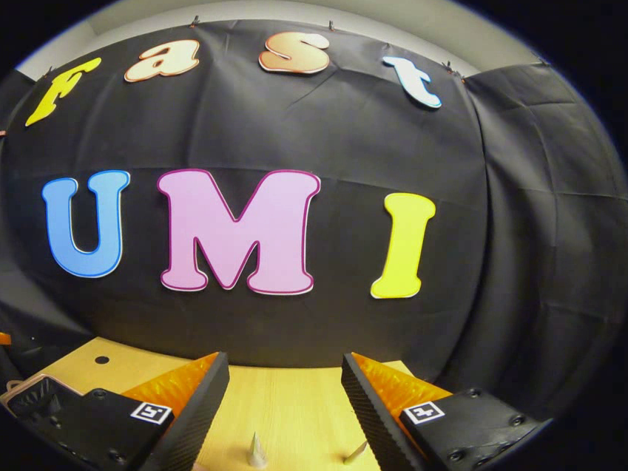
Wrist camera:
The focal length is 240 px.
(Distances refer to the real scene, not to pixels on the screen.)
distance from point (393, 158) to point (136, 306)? ~79.1 centimetres
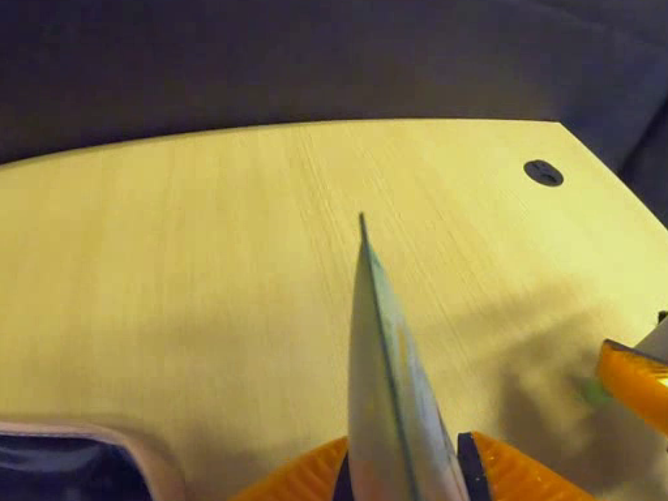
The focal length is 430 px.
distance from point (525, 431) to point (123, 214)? ~39.1 centimetres
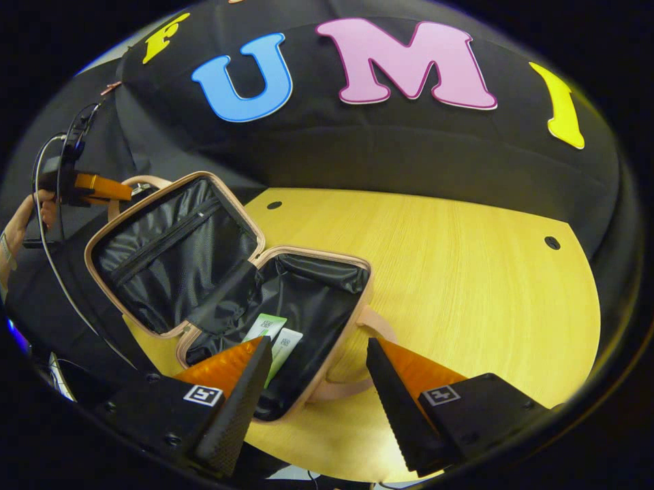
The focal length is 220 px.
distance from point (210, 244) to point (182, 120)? ~59.8 centimetres
